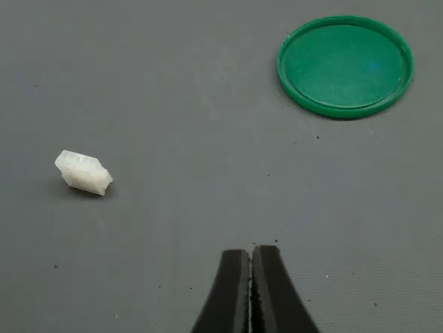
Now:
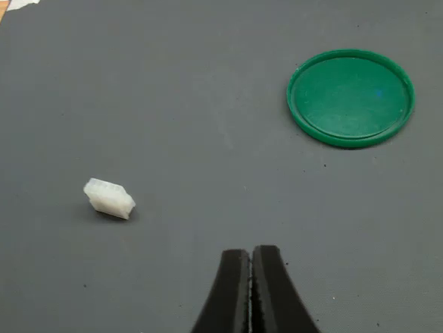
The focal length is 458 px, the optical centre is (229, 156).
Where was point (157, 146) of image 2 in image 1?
[136, 118]
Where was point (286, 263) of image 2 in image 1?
[276, 240]
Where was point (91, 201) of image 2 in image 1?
[63, 175]
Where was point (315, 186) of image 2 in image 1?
[307, 159]
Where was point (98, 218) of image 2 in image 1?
[71, 195]
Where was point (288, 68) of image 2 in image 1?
[278, 36]
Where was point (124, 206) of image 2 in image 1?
[100, 181]
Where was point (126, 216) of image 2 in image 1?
[102, 192]
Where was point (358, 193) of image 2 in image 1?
[353, 166]
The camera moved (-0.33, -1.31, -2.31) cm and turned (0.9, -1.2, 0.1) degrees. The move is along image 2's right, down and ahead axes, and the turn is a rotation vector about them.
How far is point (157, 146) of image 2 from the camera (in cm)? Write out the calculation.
Match in image 1: (136, 118)
Lens distortion: small
With the camera's turn undone = (136, 118) rotated by (-0.9, 1.2, -0.1) degrees = (146, 126)
Parallax in y = 126 - 146 = -20 px
Pixels from centre = 126 - 156 = -30 px
Depth = (focal length * move down - pixels from centre * move ahead) / parallax = (458 * (-1.31) - (-30) * (-2.31)) / (-20) = (-599.98 - 69.3) / (-20) = -669.28 / (-20) = 33.5 cm
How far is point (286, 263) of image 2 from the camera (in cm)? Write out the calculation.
Match in image 1: (276, 240)
Lens distortion: small
With the camera's turn undone = (276, 240) rotated by (-0.9, 1.2, -0.1) degrees = (286, 248)
Parallax in y = 248 - 263 = -15 px
Pixels from centre = 248 - 156 = 92 px
Depth = (focal length * move down - pixels from centre * move ahead) / parallax = (458 * (-1.31) - 92 * (-2.31)) / (-15) = (-599.98 - (-212.52)) / (-15) = -387.46 / (-15) = 25.8 cm
